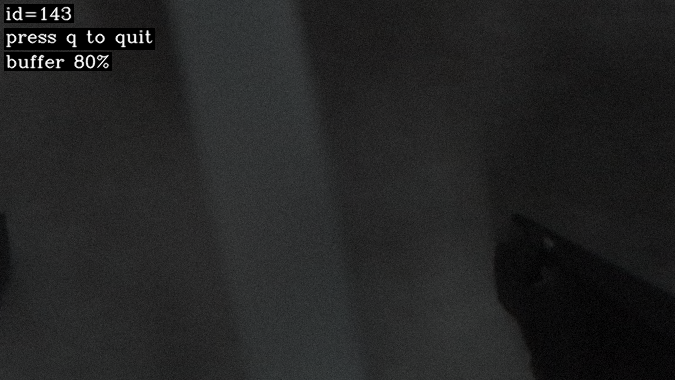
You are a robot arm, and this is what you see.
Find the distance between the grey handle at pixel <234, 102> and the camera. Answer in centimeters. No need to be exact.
approximately 13 cm

